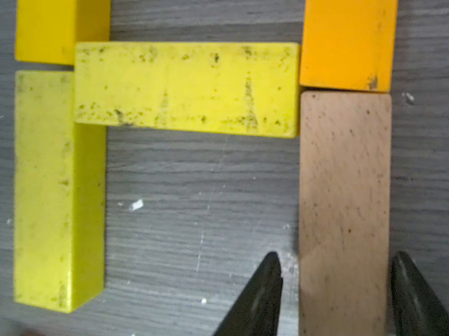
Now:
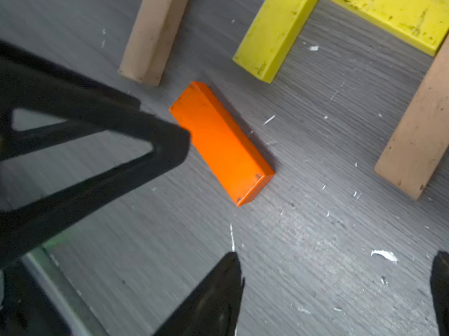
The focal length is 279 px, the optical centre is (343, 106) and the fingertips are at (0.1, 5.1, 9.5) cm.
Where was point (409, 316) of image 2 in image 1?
out of view
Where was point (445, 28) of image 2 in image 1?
[291, 94]
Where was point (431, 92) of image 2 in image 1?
[321, 210]
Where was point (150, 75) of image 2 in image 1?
out of view
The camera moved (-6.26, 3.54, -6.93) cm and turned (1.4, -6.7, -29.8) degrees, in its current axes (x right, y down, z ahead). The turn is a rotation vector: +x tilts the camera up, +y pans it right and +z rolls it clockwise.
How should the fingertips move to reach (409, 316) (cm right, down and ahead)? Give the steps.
Same point in image 1: out of view, so can't triangulate
Depth by eye ≈ 16.1 cm
Right of the camera ≈ 3.8 cm
Down from the camera ≈ 11.4 cm
From the fingertips = (right, down, depth) − fingertips = (3.8, 11.4, 16.1) − (0.1, 5.1, 9.5) = (3.7, 6.3, 6.6) cm
Between the fingers? no
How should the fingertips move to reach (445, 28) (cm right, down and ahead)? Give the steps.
Same point in image 1: (291, 94)
Lens distortion: small
With the camera's turn undone = (291, 94) rotated by (-1.4, 6.7, 29.8) degrees = (334, 85)
Shift in x = 334 − 445 = -111 px
Pixels from centre = 334 − 343 = -9 px
Depth = (focal length × move right − pixels from centre × move ahead) / shift = (279 × (-6.26) − (-9) × (-6.93)) / (-111) = (-1746.54 − 62.37) / (-111) = -1808.91 / (-111) = 16.3 cm
Right of the camera ≈ 6.0 cm
Down from the camera ≈ -4.3 cm
From the fingertips = (right, down, depth) − fingertips = (6.0, -4.3, 16.3) − (0.1, 5.1, 9.5) = (5.9, -9.4, 6.8) cm
Between the fingers? no
